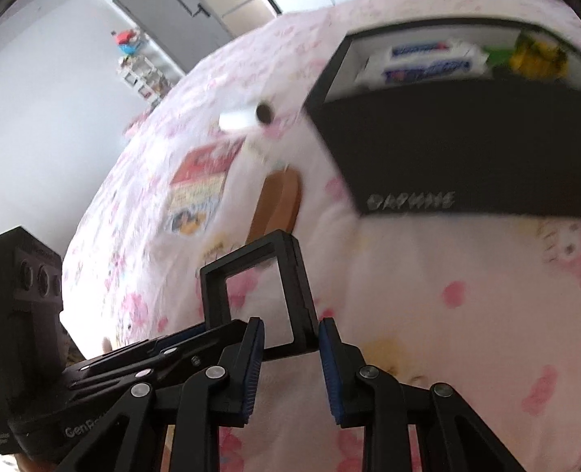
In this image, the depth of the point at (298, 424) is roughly one hundred thirty-one millimetres.
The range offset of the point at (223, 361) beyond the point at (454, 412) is thirty-four millimetres.
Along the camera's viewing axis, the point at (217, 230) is two hundred seventy-five millimetres out.
